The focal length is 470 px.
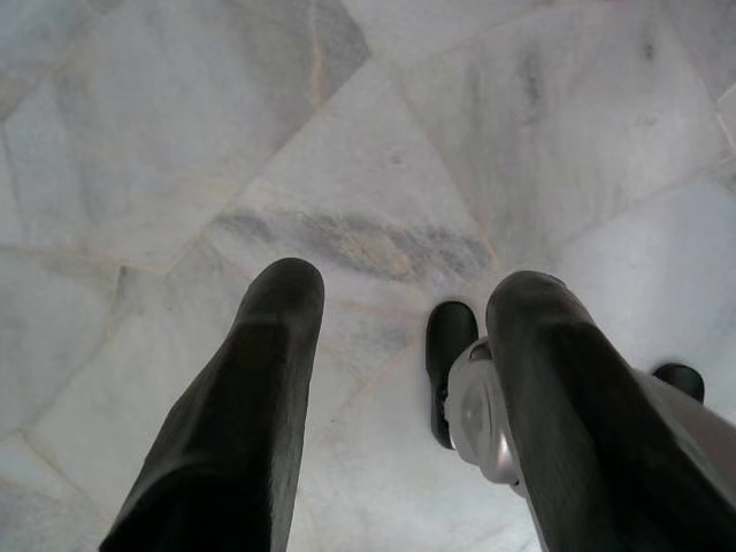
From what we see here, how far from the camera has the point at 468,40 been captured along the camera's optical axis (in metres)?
0.66

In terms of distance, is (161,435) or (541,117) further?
(541,117)

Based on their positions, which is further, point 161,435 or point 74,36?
point 74,36

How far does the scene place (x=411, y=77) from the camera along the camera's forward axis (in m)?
0.66

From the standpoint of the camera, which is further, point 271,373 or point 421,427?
point 421,427

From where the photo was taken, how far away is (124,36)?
68.3 cm

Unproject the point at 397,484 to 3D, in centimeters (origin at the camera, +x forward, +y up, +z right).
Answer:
(65.4, -28.9, 3.7)

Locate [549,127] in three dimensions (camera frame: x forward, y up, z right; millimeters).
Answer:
(660, 215, 253)

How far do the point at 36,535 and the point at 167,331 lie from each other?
350 millimetres

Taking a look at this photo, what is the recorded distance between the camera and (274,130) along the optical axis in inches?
26.34

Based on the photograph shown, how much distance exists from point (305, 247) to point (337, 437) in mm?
271

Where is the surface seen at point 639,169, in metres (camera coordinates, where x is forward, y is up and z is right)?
(0.657, 0.154, 0.381)

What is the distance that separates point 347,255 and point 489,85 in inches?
12.41

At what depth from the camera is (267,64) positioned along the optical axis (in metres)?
0.67

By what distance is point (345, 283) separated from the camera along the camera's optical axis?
661 mm

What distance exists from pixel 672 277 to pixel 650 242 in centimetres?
5.8

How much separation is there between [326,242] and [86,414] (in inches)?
16.88

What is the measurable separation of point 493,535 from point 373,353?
0.30m

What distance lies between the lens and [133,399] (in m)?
0.68

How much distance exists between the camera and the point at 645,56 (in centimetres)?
65.8

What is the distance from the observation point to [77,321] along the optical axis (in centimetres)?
67.8
